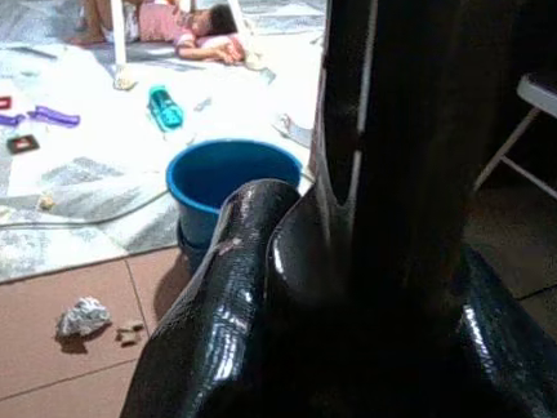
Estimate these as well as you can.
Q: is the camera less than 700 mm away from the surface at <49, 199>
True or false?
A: false
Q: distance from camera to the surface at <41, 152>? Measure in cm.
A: roughly 144.7 cm
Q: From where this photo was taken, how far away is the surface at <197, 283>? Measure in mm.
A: roughly 71 mm
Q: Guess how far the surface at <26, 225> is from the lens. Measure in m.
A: roughly 1.206 m
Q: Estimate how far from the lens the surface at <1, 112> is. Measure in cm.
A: roughly 160.0 cm
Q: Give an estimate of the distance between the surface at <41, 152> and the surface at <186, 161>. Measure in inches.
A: roughly 23.9 in
